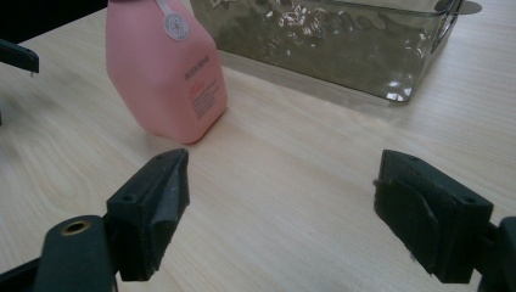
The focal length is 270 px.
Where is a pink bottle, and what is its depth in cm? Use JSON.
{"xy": [162, 54], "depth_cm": 17.0}
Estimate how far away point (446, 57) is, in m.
0.267
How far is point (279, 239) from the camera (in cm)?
16.4
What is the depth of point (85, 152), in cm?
23.9
